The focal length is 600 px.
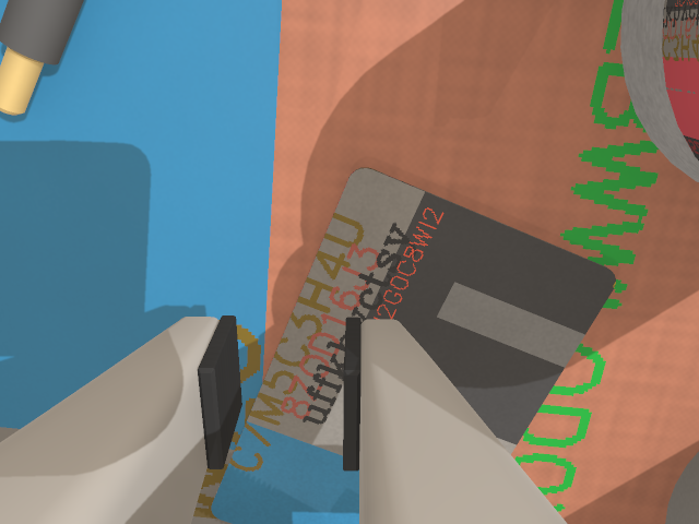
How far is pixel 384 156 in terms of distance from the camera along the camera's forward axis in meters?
0.10

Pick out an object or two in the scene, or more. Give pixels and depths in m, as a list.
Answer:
- card [452,302]: 0.114 m

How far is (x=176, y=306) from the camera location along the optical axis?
11.7cm

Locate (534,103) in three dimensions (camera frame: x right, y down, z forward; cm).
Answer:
(3.2, -2.7, 10.1)

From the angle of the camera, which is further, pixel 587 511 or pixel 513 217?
pixel 587 511

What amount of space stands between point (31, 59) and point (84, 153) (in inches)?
0.69

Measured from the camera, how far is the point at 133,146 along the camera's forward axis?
0.349ft

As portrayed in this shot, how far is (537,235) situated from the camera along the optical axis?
109mm

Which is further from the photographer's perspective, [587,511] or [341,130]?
[587,511]

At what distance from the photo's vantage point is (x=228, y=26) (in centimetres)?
9.9

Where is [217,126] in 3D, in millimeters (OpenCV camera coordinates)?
(-23, -24, 105)

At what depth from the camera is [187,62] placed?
0.10 meters

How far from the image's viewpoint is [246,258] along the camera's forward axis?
4.45 inches

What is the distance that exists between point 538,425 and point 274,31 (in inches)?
3.63

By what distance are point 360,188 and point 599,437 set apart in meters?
0.07

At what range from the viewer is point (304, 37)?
0.10 metres

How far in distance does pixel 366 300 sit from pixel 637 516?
79mm
